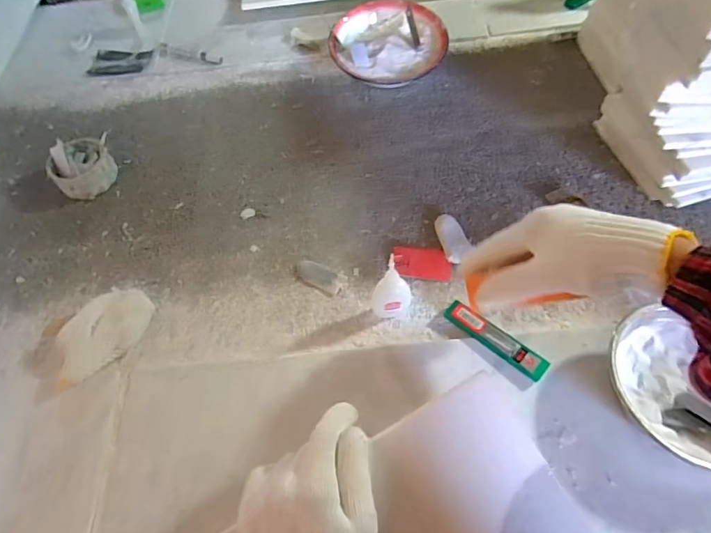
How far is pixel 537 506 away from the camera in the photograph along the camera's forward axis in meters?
0.34

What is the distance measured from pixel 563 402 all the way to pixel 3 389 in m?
0.60

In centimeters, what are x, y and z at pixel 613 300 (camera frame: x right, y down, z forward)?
(28.6, 3.7, 50.4)

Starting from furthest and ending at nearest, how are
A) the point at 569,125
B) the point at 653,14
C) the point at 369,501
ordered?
the point at 569,125 > the point at 653,14 > the point at 369,501

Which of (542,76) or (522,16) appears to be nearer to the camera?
(542,76)

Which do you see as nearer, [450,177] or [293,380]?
[293,380]

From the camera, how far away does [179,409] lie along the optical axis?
17.61 inches

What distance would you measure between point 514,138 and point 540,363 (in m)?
0.35

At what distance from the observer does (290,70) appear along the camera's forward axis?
0.76 m

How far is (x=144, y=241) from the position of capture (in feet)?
1.89

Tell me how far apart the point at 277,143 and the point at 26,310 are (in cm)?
40.6

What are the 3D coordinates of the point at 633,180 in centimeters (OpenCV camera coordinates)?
(37.9, -11.9, 61.5)

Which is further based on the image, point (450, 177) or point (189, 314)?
point (450, 177)

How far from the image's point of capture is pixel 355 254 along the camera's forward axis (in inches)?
21.85

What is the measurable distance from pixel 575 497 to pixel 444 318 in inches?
7.85

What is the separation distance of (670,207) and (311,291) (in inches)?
18.59

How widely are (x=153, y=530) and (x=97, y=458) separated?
0.09 meters

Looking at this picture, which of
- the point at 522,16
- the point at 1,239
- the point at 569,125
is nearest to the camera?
the point at 1,239

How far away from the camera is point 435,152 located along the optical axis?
2.121 ft

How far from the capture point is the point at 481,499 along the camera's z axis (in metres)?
0.34

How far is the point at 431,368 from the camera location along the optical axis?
1.506ft

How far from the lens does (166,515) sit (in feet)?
1.31

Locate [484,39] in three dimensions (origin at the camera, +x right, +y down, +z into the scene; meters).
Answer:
(0.232, -0.411, 0.784)
